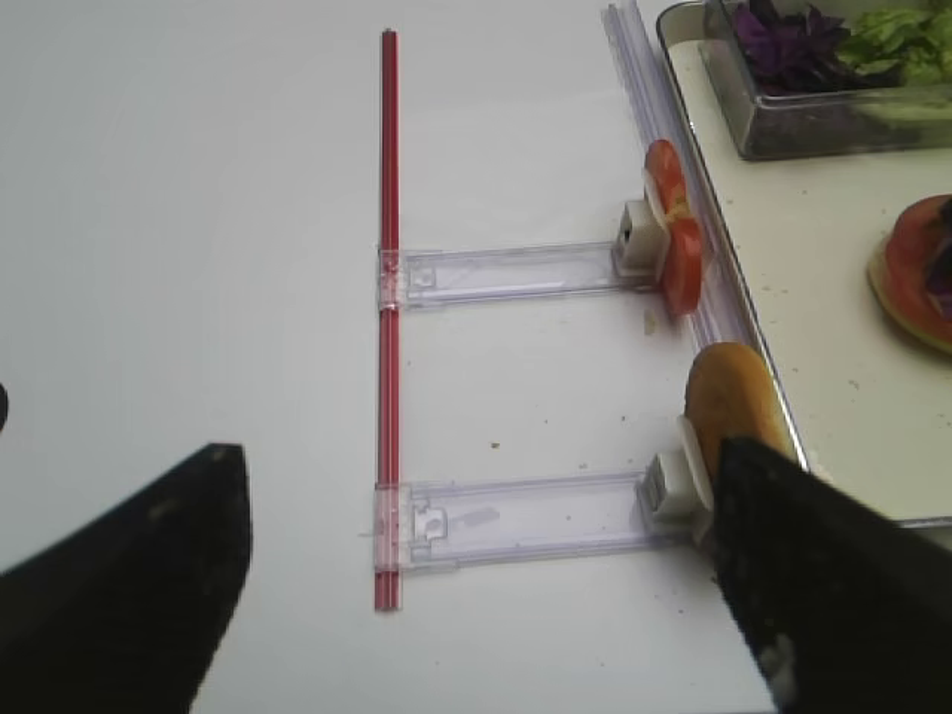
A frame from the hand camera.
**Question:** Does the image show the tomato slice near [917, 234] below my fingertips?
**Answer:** No.

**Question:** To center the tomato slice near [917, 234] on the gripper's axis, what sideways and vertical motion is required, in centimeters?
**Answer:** Shift 22.8 cm right and 2.6 cm down.

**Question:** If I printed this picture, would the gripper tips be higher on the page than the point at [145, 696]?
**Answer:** Yes.

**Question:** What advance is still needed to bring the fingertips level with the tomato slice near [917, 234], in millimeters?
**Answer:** 264 mm more.

